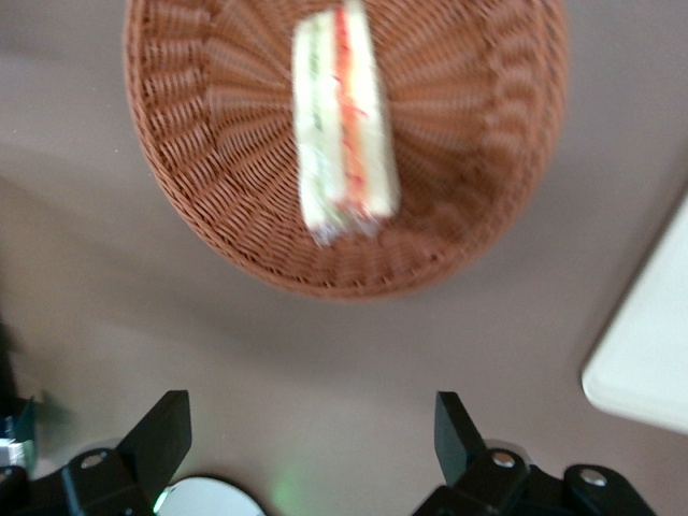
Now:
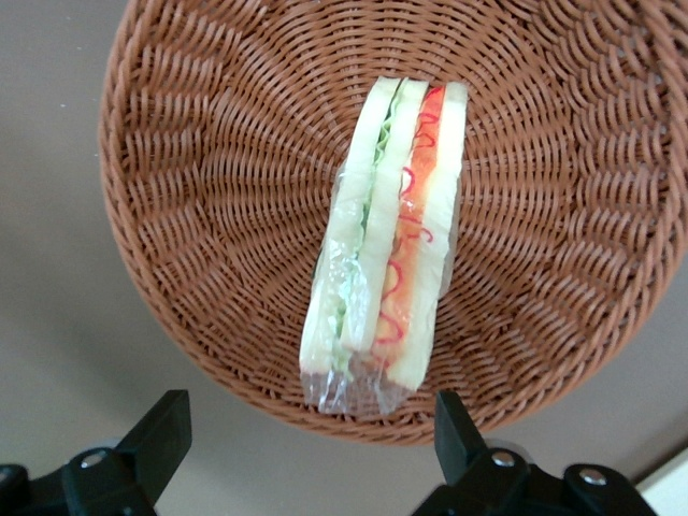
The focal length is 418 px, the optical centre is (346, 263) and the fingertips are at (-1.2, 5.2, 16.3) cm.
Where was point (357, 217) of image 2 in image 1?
[311, 123]
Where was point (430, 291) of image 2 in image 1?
[373, 146]
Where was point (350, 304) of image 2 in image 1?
[323, 177]
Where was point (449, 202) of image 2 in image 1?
[371, 86]
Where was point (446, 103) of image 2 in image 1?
[350, 17]
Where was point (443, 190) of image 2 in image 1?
[363, 79]
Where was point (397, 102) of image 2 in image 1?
[316, 34]
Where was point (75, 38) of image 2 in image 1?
[104, 100]
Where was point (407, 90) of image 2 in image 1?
[320, 21]
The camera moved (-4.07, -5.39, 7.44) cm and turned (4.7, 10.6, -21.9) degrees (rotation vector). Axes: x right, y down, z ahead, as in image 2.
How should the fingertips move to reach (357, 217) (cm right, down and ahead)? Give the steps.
Same point in image 1: (311, 123)
Lens distortion: small
Corrected for the turn = (311, 123) rotated by (-4.7, -10.6, 21.9) degrees = (284, 140)
Shift in y = 140 - 217 = -77 px
Pixels from centre = 140 - 263 = -123 px
Depth = (focal length * move down - pixels from centre * move ahead) / shift = (418 * (-5.39) - (-123) * 7.44) / (-77) = (-2253.02 - (-915.12)) / (-77) = -1337.9 / (-77) = 17.4 cm
Right of the camera = (x - centre x) * depth / focal length = (357 - 346) * 17.4 / 418 = 0.5 cm
Down from the camera = (y - centre y) * depth / focal length = (217 - 263) * 17.4 / 418 = -1.9 cm
Offset = (right, down, depth) - fingertips = (0.5, -1.9, 17.4) - (-1.2, 5.2, 16.3) = (1.7, -7.1, 1.1) cm
Between the fingers? no
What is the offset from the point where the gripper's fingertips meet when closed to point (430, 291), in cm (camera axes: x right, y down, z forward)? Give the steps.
Same point in image 1: (373, 146)
Lens distortion: small
Corrected for the turn = (373, 146) rotated by (-4.7, -10.6, 21.9) degrees = (332, 185)
Shift in y = 185 - 291 = -106 px
Pixels from centre = 185 - 263 = -78 px
Depth = (focal length * move down - pixels from centre * move ahead) / shift = (418 * (-5.39) - (-78) * 7.44) / (-106) = (-2253.02 - (-580.32)) / (-106) = -1672.7 / (-106) = 15.8 cm
Right of the camera = (x - centre x) * depth / focal length = (430 - 346) * 15.8 / 418 = 3.2 cm
Down from the camera = (y - centre y) * depth / focal length = (291 - 263) * 15.8 / 418 = 1.1 cm
Offset = (right, down, depth) - fingertips = (3.2, 1.1, 15.8) - (-1.2, 5.2, 16.3) = (4.4, -4.1, -0.5) cm
Between the fingers? no
